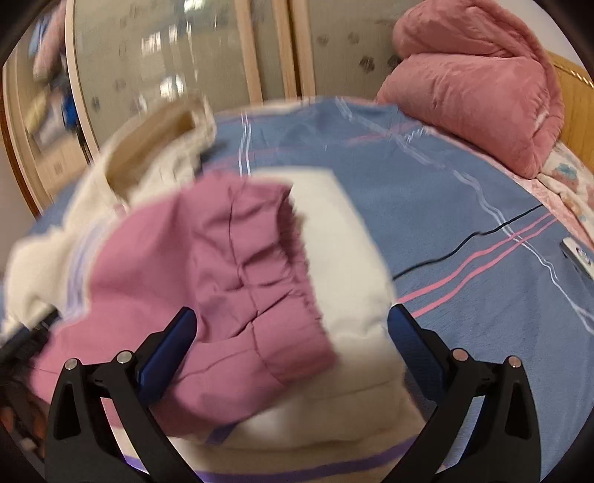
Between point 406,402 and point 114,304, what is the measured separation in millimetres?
181

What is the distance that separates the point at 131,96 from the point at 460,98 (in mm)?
1135

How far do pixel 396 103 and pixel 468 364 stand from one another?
2.657ft

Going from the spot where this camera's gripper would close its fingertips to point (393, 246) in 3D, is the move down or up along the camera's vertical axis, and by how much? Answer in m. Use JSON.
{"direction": "up", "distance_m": 0.033}

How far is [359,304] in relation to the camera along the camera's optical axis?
114 mm

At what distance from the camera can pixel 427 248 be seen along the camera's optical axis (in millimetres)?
187

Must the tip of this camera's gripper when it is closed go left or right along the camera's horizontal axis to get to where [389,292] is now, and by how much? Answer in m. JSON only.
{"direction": "right", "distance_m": 0.052}

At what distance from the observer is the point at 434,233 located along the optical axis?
0.200 m

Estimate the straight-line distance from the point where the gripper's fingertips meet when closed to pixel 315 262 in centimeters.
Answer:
3.1

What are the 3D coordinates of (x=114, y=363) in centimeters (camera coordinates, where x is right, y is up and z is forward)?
(-6.2, -4.2, 5.3)

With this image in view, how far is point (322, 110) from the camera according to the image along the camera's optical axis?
0.574 meters

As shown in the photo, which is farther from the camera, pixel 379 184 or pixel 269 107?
pixel 269 107

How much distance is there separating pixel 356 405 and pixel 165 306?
115mm

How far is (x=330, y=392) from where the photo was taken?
0.291 feet

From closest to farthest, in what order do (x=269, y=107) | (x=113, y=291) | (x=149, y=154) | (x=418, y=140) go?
(x=113, y=291) < (x=149, y=154) < (x=418, y=140) < (x=269, y=107)

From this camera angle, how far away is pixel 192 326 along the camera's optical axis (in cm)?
9.2

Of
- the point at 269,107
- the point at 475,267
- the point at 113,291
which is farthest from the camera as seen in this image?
the point at 269,107

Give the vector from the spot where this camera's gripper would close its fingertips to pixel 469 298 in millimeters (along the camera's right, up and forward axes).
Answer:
(139, -7, 9)

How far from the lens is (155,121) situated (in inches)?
12.50

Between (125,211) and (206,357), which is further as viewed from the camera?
(125,211)

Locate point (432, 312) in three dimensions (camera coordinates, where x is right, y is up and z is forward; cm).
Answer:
(10.2, -5.1, 14.0)

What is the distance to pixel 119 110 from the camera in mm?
636

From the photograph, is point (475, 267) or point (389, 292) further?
point (475, 267)

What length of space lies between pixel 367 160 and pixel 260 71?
0.736 metres

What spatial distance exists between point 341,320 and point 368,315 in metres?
0.014

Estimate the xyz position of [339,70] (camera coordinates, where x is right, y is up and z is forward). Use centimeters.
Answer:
(20.0, 74.4, 77.4)

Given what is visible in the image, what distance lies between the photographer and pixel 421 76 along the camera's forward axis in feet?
1.446
